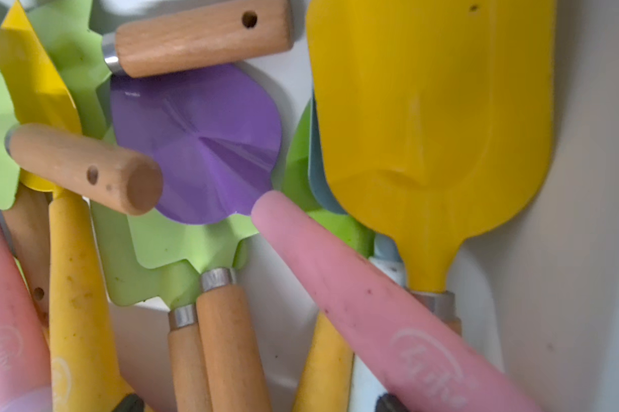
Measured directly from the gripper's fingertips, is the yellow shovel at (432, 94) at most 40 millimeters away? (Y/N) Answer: N
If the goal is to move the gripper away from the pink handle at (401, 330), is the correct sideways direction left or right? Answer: Left
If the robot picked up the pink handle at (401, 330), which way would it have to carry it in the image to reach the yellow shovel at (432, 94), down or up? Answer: Up
